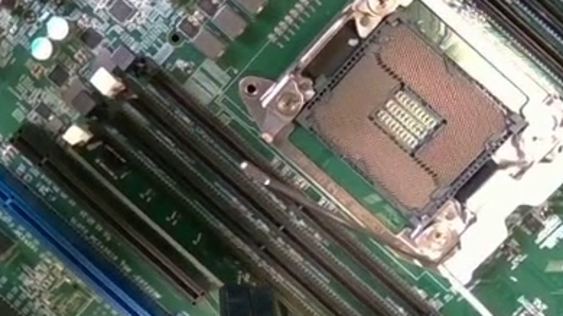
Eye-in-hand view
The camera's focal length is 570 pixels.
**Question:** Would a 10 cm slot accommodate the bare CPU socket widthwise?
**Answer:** Yes.

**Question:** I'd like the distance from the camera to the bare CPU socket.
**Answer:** 19.9 cm.

